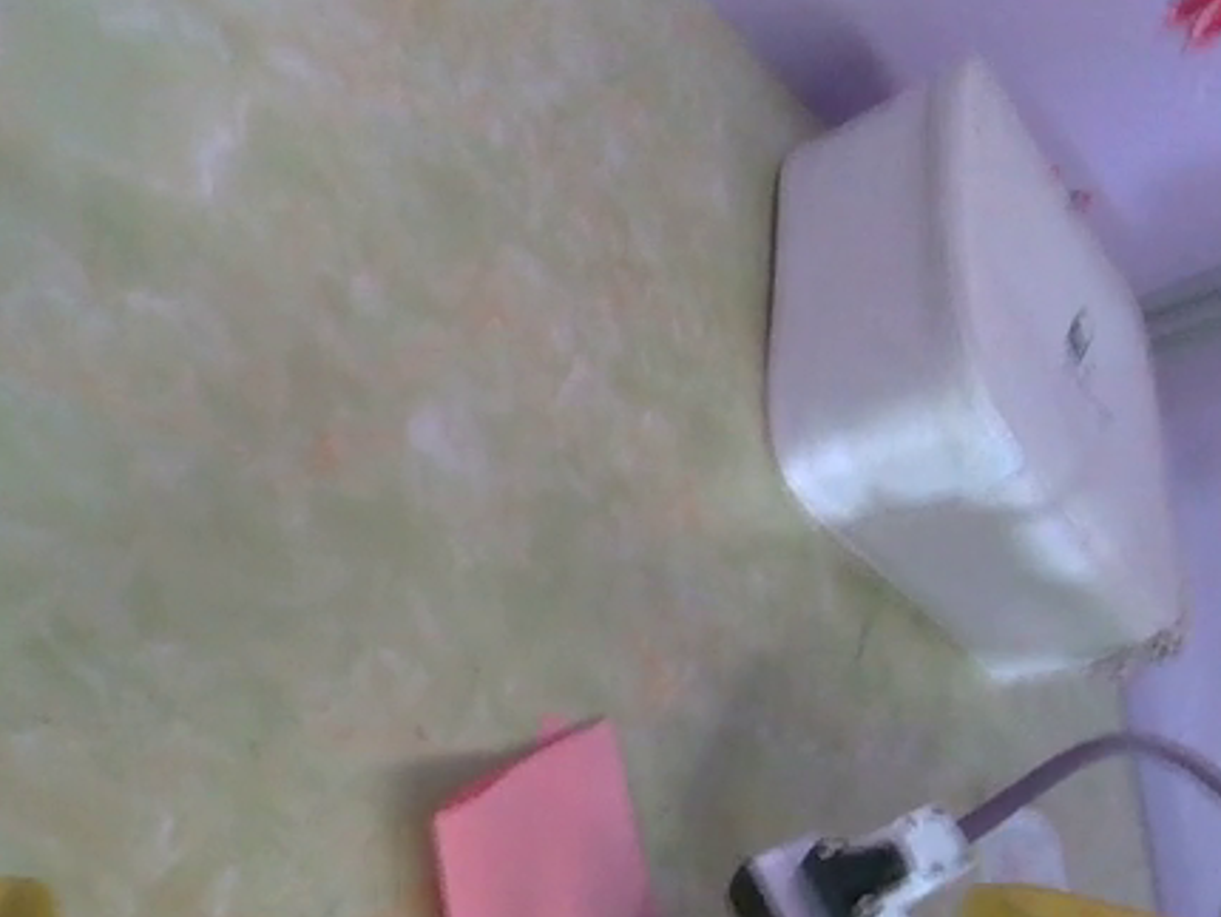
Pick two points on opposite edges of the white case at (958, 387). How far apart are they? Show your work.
Actual size: about 28.8 cm
Opposite edges: (831, 134), (1096, 662)
Apparent size = sqrt((1096 - 831)^2 + (662 - 134)^2) = 591 px
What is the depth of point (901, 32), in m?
0.60
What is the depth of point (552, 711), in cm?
34.1
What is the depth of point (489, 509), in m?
0.34
